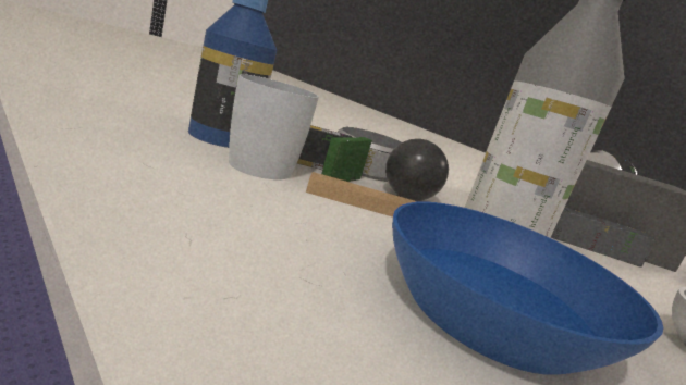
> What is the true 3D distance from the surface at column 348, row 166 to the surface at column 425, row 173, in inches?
2.7
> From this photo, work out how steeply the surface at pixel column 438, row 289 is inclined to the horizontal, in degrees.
66
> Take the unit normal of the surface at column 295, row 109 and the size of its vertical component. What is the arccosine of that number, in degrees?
89
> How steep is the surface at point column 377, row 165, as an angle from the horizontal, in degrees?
90
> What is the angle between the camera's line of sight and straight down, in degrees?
73
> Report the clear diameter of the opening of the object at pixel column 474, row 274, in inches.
5.0
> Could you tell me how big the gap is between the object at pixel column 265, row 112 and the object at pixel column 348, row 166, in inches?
0.8
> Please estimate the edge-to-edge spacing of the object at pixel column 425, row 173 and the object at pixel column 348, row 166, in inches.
0.8
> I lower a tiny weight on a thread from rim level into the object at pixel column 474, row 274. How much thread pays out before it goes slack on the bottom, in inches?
1.0
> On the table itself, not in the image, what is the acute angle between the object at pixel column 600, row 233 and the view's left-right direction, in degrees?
12
